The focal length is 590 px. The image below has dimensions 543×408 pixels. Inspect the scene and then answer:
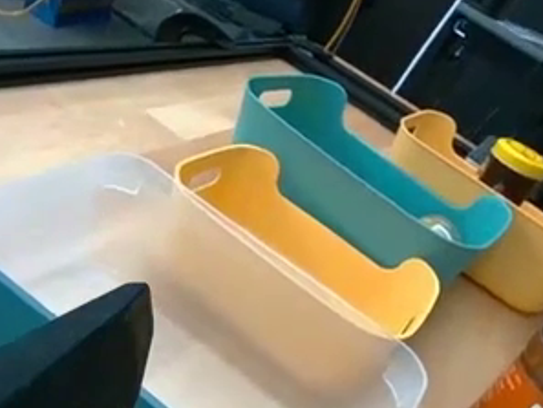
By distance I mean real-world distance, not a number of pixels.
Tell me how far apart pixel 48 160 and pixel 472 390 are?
315 mm

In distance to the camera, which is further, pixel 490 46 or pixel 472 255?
pixel 490 46

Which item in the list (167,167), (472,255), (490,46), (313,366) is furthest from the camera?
(490,46)

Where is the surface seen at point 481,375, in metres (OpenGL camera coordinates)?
(0.145, -0.119, -0.401)

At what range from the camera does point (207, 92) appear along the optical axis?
593 mm

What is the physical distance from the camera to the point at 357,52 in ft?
8.356

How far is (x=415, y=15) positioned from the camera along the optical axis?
2.379 metres

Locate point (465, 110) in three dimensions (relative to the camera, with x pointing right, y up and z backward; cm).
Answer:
(38.6, 18.6, -116.4)

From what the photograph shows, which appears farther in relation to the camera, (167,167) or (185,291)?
(167,167)

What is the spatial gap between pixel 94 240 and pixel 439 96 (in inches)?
39.55

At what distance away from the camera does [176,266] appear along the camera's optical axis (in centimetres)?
32.3

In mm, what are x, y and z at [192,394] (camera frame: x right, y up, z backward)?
(-38, -91, -285)

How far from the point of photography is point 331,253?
388 mm

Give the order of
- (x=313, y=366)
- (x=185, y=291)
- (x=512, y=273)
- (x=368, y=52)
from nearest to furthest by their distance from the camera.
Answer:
(x=313, y=366)
(x=185, y=291)
(x=512, y=273)
(x=368, y=52)

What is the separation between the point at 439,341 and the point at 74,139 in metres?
0.293

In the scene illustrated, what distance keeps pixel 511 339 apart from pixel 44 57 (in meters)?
0.429

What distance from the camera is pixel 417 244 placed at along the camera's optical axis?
36.2cm

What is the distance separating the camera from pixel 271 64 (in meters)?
0.752

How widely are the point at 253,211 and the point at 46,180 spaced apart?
0.511ft

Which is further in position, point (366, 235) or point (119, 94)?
point (119, 94)

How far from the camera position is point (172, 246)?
0.318 metres

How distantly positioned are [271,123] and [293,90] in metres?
0.093

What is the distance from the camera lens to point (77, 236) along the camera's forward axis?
1.042 feet
